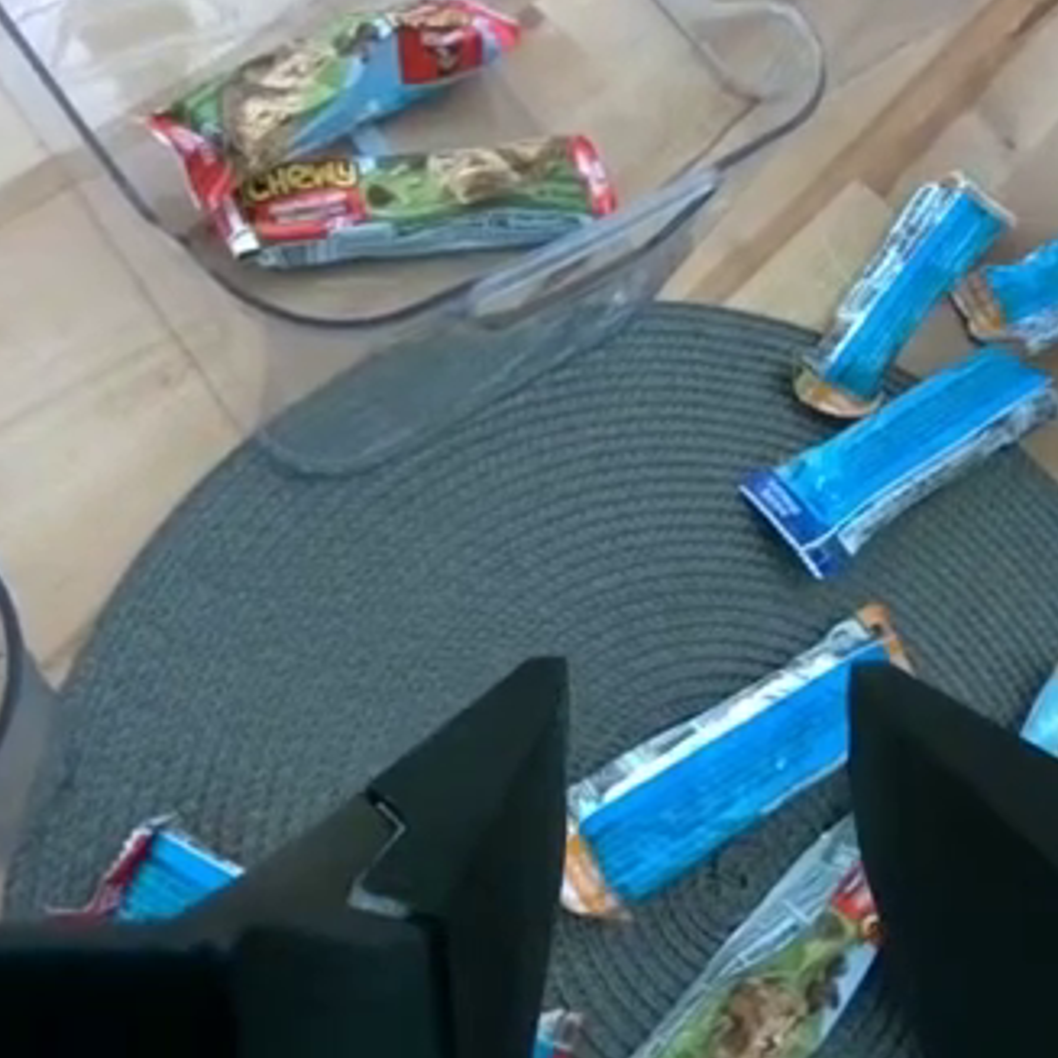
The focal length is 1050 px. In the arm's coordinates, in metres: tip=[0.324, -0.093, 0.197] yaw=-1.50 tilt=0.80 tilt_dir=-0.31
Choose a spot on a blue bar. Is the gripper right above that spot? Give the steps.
Blue bar: pixel (719, 778)
Where the gripper would land: (397, 845)
Offset right in the image ≈ 0.083 m
Offset up in the image ≈ 0.018 m
Image right, in the arm's axes = (cos(yaw), sin(yaw)) = (cos(-1.50), sin(-1.50)) = (0.071, -0.997)
Image up, in the arm's axes = (-sin(yaw), cos(yaw)) = (0.997, 0.071)
Move = offset right × image right + offset up × image up = 0.083 × (0.071, -0.997) + 0.018 × (0.997, 0.071) = (0.024, -0.081) m
Goal = tip + move = (0.324, -0.093) + (0.024, -0.081) = (0.348, -0.174) m
Length of the move = √(0.024² + (-0.081)²) = 0.084 m
Lined up (within 0.02 m)? 0.084 ≥ 0.02, so no
